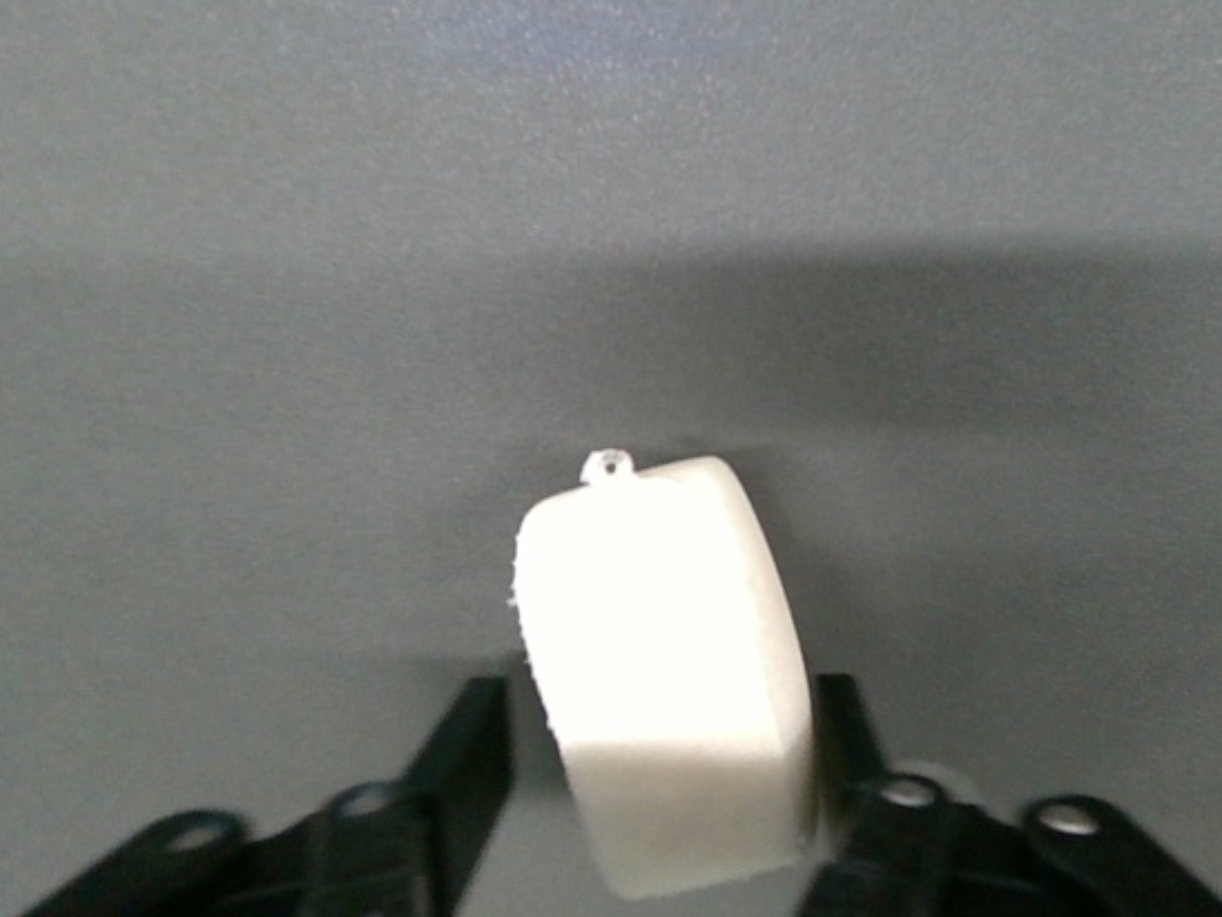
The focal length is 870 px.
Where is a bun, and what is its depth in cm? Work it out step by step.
Position in the image: (665, 663)
Edges: (608, 452), (727, 880)
Span in pixels = √((727 - 608)² + (880 - 452)²) = 444 px
Physical span ≈ 6.9 cm
Distance = focal length × physical span / span in pixels = 870 × 6.9 / 444 = 13.5 cm
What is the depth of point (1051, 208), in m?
0.136
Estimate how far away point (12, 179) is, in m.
0.141
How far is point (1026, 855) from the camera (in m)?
0.107
